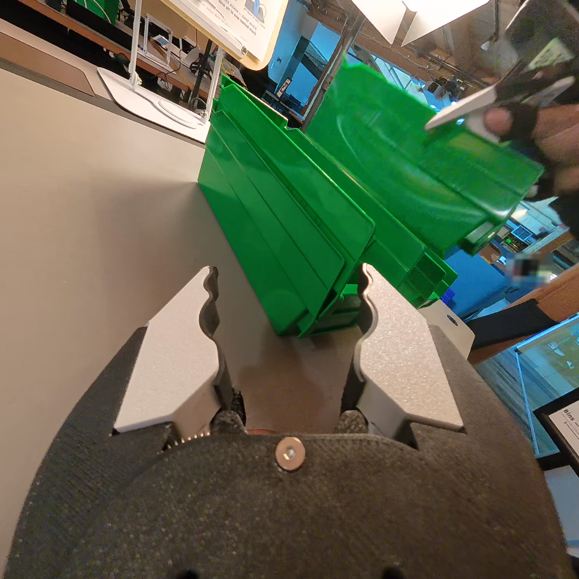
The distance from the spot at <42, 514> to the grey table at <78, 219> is 21.2 centimetres.
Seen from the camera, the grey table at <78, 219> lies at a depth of 19.1 centimetres.
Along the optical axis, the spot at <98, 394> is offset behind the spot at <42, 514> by 2.0 centimetres.
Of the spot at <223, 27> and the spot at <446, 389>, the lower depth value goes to the spot at <446, 389>.
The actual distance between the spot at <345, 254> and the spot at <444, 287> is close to 38.8 centimetres.
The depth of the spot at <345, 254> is 16.0 centimetres.
